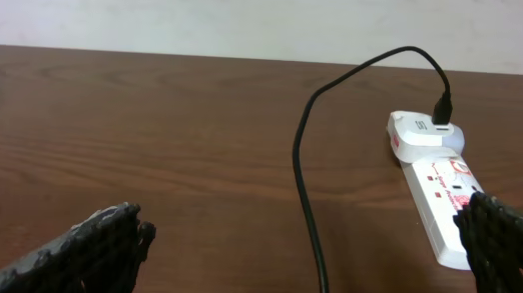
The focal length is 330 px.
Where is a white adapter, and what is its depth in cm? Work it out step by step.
Location: (427, 144)
Opposite edges: (413, 197), (471, 174)
Apparent span = √((471 - 413)² + (197 - 174)²) = 62 px
True span ≈ 6.2 cm
Depth = focal length · true span / apparent span = 330 · 6.2 / 62 = 33.0 cm
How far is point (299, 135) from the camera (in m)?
0.411
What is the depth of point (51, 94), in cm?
47.7
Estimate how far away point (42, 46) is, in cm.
62.3
